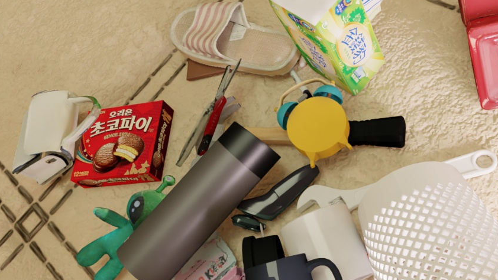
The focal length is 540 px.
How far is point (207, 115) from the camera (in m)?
0.820
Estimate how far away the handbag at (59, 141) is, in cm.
92.9
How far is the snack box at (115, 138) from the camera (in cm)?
91.5
